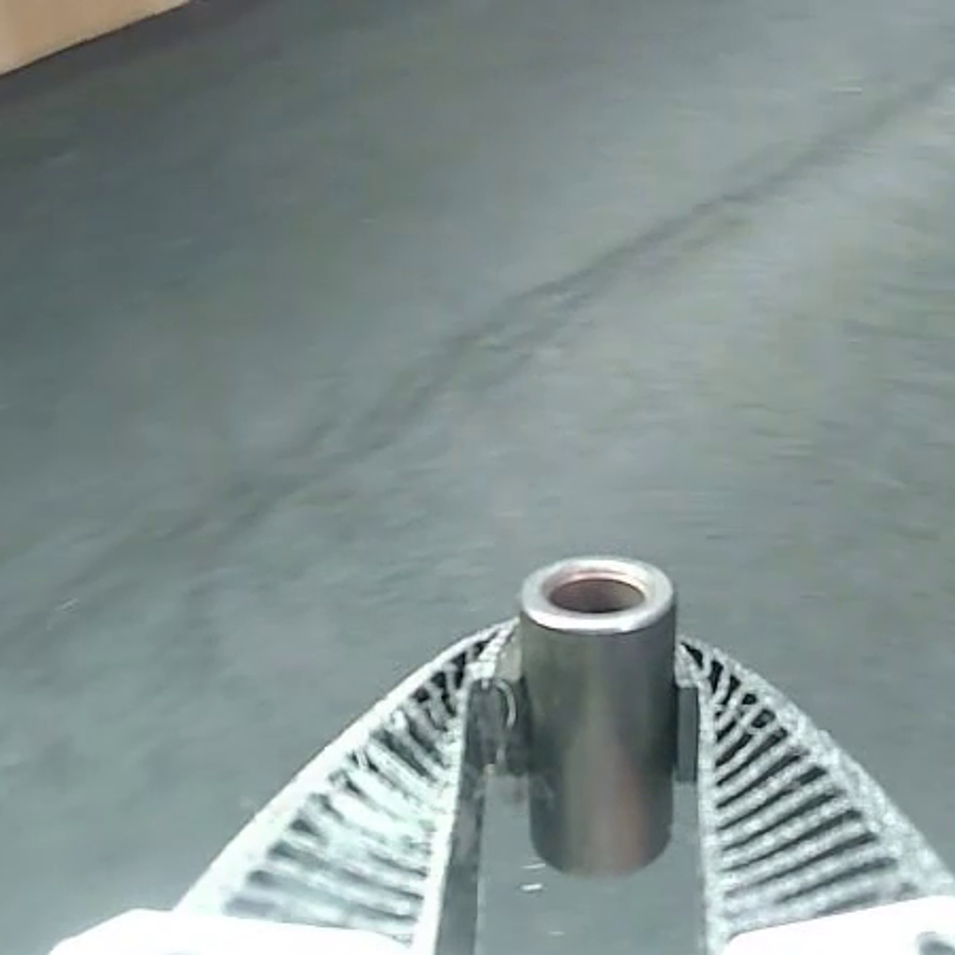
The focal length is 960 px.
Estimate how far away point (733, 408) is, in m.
0.22
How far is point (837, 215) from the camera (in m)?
0.25
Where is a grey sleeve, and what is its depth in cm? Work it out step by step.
Location: (595, 733)
Endpoints: (514, 716), (675, 716)
Size in pixels = 675 − 514 = 161 px
True size ≈ 2.1 cm
Distance from the camera = focal length × true size / size in pixels = 960 × 2.1 / 161 = 12.5 cm
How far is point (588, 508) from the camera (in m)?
0.21
